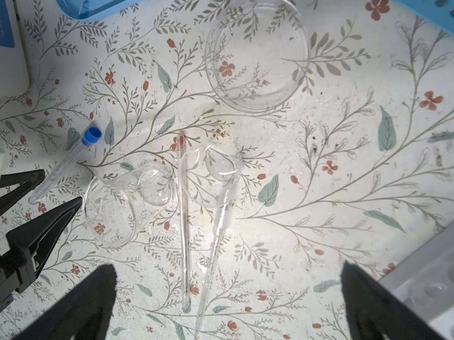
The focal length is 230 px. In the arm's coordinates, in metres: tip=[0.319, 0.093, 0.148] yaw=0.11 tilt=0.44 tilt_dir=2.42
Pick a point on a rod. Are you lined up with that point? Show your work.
Rod: pixel (184, 222)
Where the gripper would land: (269, 179)
Error right in the image ≈ -0.094 m
Error up in the image ≈ -0.055 m
Image right, in the arm's axes = (cos(yaw), sin(yaw)) = (cos(0.11), sin(0.11)) = (0.994, 0.110)
Image up, in the arm's axes = (-sin(yaw), cos(yaw)) = (-0.110, 0.994)
Move = error right × image right + error up × image up = -0.094 × (0.994, 0.110) + (-0.055) × (-0.110, 0.994) = (-0.087, -0.065) m
Goal = tip + move = (0.319, 0.093) + (-0.087, -0.065) = (0.232, 0.028) m
Distance to move = √((-0.087)² + (-0.065)²) = 0.109 m
Lined up (within 0.02 m)? 0.109 ≥ 0.02, so no
